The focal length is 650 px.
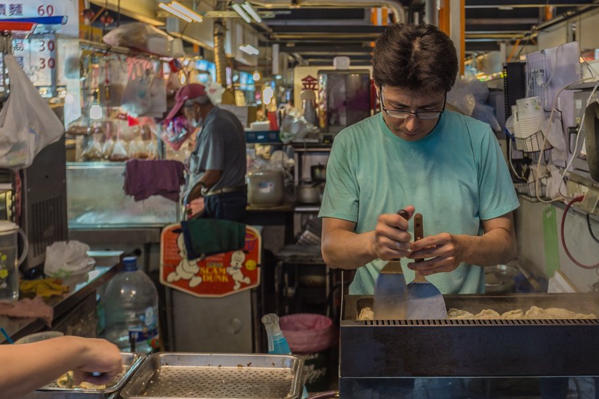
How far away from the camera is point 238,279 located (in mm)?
4586

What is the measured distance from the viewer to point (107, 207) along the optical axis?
5.41m

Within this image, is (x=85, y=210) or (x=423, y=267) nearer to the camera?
(x=423, y=267)

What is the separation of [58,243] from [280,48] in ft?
48.7

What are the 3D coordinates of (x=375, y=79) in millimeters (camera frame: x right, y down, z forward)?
(222, -350, 1896)

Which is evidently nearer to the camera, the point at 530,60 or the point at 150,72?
the point at 530,60

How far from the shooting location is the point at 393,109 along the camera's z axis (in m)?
1.89

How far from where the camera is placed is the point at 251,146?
8.39m

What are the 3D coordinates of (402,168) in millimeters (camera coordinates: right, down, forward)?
(320, -97, 2024)

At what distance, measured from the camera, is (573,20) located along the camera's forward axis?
11178 mm

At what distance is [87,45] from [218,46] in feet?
14.3

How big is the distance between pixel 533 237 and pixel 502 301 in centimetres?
288

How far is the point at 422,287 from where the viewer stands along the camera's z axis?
64.9 inches

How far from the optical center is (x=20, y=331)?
260 centimetres

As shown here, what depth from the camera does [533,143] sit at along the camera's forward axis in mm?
3328

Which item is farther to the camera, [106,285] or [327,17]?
[327,17]

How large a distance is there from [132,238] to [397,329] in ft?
13.4

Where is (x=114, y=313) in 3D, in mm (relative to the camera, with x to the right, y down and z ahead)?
(-1262, 778, 4446)

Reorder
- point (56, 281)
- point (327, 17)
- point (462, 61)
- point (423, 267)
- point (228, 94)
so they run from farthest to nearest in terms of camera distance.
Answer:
point (327, 17), point (228, 94), point (462, 61), point (56, 281), point (423, 267)

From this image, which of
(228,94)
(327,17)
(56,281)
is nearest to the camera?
(56,281)

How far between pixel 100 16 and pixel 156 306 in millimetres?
3501

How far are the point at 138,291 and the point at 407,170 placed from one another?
9.85ft

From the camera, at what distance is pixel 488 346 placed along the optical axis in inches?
55.1
